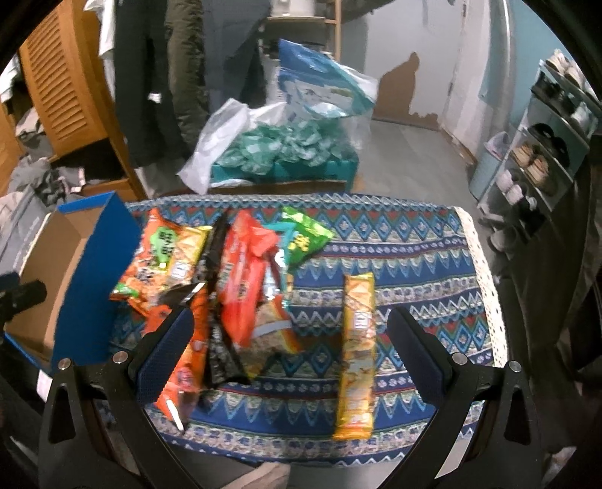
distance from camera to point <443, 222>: 35.4 cm
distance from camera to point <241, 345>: 23.0 cm
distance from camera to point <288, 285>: 30.4 cm
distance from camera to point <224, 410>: 21.6 cm
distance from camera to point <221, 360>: 21.9 cm
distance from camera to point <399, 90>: 120.7 cm
